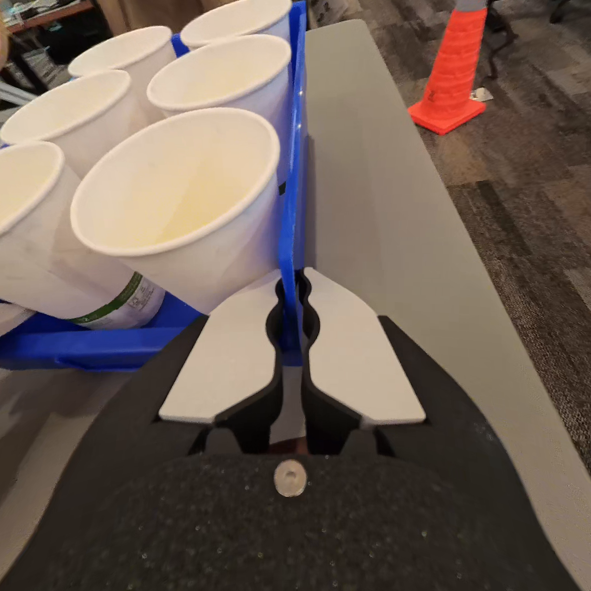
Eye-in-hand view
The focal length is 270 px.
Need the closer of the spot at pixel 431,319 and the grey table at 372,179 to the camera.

The spot at pixel 431,319, I think.

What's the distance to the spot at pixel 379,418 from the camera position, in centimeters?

Depth: 6.4 centimeters.

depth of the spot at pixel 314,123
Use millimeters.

The spot at pixel 314,123 sits about 316 millimeters away.

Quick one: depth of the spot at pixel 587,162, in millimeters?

Looks like 1117 millimeters.

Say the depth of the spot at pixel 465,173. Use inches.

That's 47.8 inches.

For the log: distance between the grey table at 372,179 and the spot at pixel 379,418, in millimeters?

That's roughly 236 millimeters.

